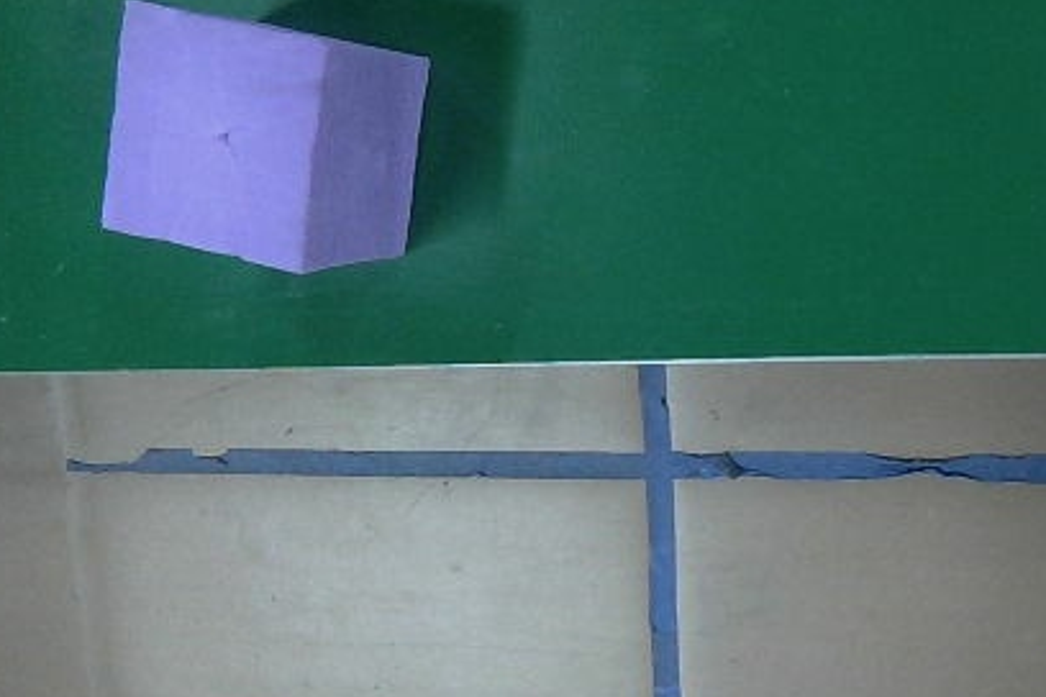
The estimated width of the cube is 80mm.
